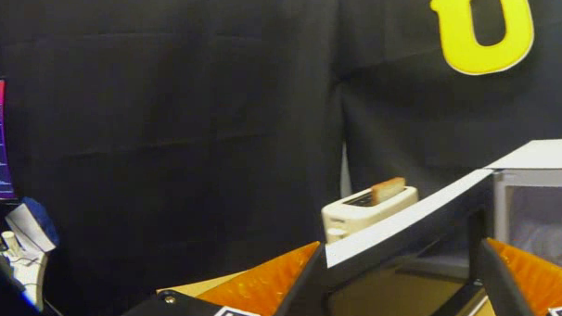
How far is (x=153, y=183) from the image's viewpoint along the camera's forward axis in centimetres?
89.3

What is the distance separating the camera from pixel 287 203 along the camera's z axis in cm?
102.7

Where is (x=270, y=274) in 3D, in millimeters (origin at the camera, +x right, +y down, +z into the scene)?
(-9, 57, 125)

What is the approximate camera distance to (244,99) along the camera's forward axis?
964 mm

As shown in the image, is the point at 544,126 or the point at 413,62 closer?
the point at 544,126

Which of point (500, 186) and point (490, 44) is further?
point (490, 44)

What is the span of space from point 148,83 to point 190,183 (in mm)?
364

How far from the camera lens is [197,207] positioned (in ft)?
3.084

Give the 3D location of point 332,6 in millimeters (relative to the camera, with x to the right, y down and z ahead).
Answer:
(152, -655, 1021)

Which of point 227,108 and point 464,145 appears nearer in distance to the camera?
point 464,145

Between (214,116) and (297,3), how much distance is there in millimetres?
544

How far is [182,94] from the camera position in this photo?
0.903 metres

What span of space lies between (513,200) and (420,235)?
20.6 centimetres

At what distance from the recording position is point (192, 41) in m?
0.892

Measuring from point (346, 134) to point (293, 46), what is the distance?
0.405 m

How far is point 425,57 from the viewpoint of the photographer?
726 millimetres

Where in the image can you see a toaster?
(367, 208)

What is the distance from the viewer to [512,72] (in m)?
0.504
